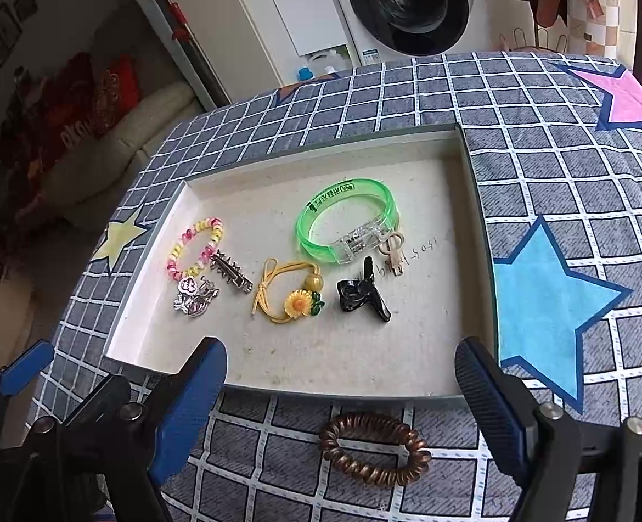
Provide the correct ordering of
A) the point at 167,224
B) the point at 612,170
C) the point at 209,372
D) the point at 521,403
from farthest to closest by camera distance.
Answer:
1. the point at 167,224
2. the point at 612,170
3. the point at 209,372
4. the point at 521,403

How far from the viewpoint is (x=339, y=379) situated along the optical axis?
0.20m

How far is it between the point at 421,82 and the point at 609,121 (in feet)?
0.75

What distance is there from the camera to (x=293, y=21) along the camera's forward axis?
119.1 cm

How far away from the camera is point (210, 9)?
2.880 ft

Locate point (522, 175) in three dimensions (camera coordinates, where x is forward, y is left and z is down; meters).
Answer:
(0.230, -0.160, -0.068)

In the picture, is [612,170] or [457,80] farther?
[457,80]

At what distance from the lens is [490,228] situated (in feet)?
0.71

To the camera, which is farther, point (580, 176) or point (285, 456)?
point (580, 176)

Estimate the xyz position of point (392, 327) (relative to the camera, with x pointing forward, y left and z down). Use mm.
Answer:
(201, -43, 41)

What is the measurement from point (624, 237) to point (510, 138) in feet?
0.46

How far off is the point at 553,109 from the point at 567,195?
0.13m

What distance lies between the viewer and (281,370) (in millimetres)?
212

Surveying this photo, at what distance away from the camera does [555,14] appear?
0.67 metres

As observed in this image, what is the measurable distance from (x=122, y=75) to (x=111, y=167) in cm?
64.0

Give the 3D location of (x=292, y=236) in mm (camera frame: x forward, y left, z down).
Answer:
(277, 23, -20)

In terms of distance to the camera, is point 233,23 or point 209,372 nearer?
point 209,372

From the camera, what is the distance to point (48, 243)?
6.679 ft

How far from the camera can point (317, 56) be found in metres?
1.35

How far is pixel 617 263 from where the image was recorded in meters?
0.16

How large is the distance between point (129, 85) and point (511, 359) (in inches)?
70.71

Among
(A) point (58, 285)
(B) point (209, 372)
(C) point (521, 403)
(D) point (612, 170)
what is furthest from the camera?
(A) point (58, 285)

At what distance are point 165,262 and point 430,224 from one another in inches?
9.95
